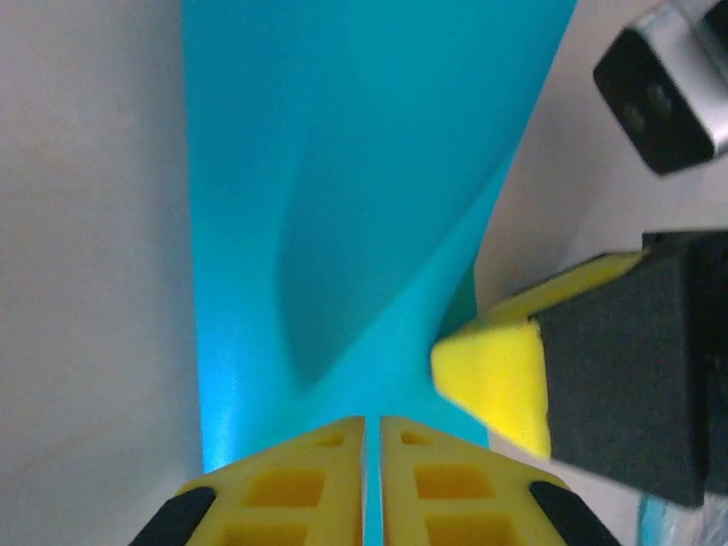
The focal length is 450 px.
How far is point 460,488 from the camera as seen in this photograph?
0.071 metres

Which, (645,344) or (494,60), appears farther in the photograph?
(494,60)

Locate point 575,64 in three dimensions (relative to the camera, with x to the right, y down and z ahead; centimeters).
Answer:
(8.1, -8.0, 17.0)

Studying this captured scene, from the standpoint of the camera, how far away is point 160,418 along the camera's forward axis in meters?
0.093

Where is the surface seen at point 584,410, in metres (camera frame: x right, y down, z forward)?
(0.053, 0.034, 0.108)

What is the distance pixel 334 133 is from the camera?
0.364 ft

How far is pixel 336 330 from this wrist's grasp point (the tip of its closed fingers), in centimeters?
3.3

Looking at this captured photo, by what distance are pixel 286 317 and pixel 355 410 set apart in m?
0.036

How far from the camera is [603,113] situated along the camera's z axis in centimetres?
18.6

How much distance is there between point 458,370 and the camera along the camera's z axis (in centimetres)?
13.0

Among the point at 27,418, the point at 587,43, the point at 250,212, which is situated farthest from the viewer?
the point at 587,43

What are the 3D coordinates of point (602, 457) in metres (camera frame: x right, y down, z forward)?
(0.058, 0.045, 0.107)

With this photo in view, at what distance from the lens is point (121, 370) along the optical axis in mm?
88

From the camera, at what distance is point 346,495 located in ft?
0.201

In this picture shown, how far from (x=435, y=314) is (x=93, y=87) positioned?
103 mm

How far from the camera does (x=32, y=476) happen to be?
0.266 ft

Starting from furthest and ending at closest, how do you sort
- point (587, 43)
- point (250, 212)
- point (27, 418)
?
point (587, 43) → point (250, 212) → point (27, 418)

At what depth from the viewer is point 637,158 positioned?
20.8cm

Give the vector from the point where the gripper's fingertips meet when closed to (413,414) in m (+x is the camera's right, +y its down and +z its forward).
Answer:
(0.013, 0.009, 0.044)

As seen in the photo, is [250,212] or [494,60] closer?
[250,212]

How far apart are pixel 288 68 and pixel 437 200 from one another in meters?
0.057

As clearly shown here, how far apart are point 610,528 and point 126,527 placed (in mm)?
237

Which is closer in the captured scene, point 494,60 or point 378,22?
point 378,22

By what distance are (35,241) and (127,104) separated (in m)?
0.030

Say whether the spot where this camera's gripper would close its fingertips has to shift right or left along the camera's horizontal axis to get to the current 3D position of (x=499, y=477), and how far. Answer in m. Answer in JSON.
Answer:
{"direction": "right", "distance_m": 0.018}

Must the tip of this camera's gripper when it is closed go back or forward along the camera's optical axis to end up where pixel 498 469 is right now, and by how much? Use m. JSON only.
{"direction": "back", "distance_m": 0.026}

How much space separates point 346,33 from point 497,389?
10.0 centimetres
